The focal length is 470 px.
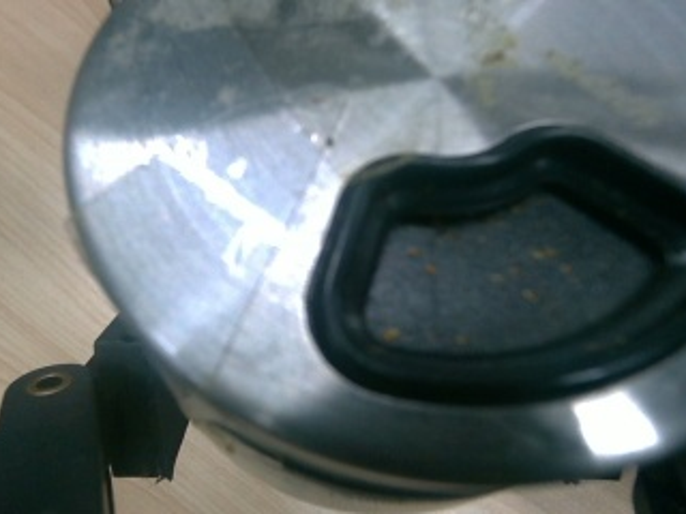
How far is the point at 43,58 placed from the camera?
31.6 centimetres

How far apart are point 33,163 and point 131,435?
0.883ft

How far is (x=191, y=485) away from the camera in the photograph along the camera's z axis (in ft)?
0.672

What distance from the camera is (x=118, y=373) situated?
72mm

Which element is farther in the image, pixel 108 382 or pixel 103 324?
pixel 103 324

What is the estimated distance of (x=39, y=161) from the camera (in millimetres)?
273

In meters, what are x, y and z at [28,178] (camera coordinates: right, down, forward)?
(-0.190, -0.047, 0.266)

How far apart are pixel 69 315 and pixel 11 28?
24.7cm

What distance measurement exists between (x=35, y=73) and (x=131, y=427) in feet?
1.105

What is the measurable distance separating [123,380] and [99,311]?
188mm

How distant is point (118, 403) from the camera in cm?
7.1

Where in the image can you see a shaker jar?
(410, 247)

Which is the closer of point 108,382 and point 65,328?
point 108,382

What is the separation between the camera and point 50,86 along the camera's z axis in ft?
0.998

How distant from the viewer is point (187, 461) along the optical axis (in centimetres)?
20.9

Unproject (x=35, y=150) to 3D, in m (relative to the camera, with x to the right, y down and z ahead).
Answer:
(-0.193, -0.067, 0.276)

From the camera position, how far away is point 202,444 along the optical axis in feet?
0.700
